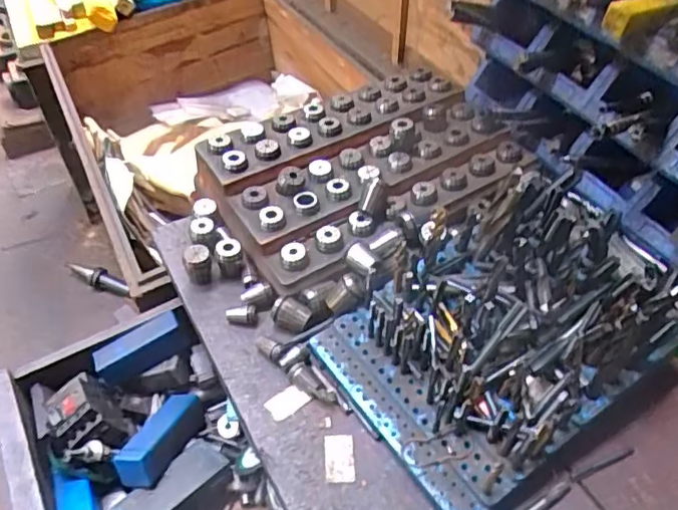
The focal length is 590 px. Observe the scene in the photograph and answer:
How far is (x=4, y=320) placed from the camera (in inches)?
62.38

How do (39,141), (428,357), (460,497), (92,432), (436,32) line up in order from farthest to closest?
1. (39,141)
2. (436,32)
3. (92,432)
4. (428,357)
5. (460,497)

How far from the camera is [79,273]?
163.4cm

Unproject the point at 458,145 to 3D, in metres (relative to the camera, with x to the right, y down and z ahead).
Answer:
(0.151, -0.138, 0.747)

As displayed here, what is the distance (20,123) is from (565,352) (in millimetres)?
1964

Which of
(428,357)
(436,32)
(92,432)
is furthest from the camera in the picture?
(436,32)

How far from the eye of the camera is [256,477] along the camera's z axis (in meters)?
0.659

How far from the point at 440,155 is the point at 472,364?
0.302m

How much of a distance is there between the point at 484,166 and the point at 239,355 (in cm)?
37.1

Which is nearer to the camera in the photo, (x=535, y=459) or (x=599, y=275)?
(x=535, y=459)

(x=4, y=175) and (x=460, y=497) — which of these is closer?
(x=460, y=497)

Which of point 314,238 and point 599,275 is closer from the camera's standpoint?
point 599,275

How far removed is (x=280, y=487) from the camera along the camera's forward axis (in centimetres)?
52.6

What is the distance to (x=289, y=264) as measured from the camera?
0.656m

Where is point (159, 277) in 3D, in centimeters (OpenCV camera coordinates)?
(-25.2, 3.2, 83.5)

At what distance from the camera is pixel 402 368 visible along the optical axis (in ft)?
1.874

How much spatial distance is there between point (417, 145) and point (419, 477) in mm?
398

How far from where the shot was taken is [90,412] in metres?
0.620

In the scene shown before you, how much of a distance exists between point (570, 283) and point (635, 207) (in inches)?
8.00

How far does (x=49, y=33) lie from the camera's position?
1.406 meters

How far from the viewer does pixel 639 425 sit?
0.562 m

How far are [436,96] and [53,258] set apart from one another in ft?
4.388

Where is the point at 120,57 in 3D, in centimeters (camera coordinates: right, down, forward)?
(-52.9, -47.8, 144.0)
